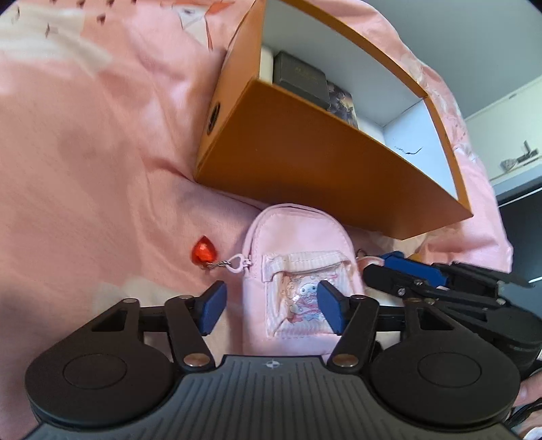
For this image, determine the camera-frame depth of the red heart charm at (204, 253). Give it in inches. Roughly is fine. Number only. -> 6
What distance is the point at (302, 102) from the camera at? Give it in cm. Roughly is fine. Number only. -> 11
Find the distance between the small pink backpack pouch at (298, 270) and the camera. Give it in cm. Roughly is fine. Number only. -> 15
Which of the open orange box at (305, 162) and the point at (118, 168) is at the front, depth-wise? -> point at (118, 168)
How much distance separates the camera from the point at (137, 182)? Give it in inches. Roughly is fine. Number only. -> 6
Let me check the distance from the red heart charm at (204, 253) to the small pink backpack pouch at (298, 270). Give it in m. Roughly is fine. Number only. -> 0.06
